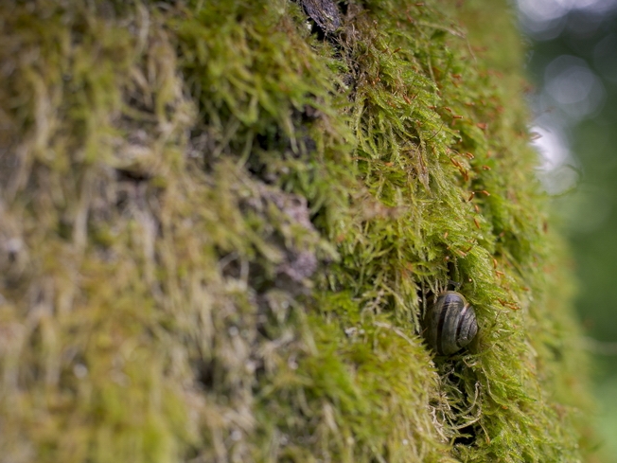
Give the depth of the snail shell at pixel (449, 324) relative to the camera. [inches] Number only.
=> 6.7
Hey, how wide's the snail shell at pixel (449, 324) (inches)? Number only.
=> 0.7
